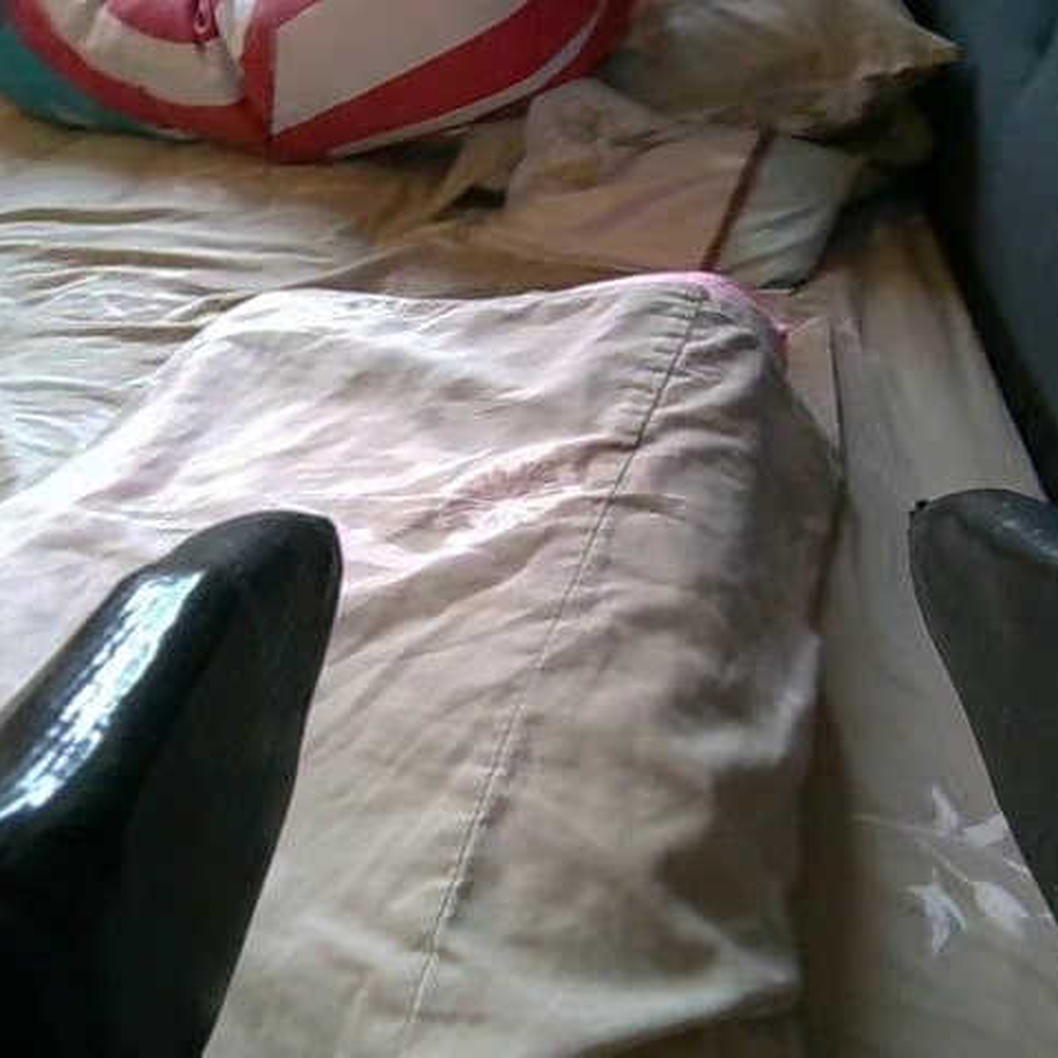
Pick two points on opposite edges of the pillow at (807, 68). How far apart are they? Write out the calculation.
Real span: about 26.8 cm
Edge pixels: (607, 68), (937, 68)
Span in pixels = 937 - 607 = 330 px
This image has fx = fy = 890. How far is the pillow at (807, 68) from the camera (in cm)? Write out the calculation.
Depth = focal length * real span / span in pixels = 890 * 26.8 / 330 = 72.3 cm
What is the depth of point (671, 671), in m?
0.306
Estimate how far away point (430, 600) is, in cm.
33.7
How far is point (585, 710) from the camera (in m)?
0.291
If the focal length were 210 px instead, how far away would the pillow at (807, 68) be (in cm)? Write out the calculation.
Depth = focal length * real span / span in pixels = 210 * 26.8 / 330 = 17.1 cm
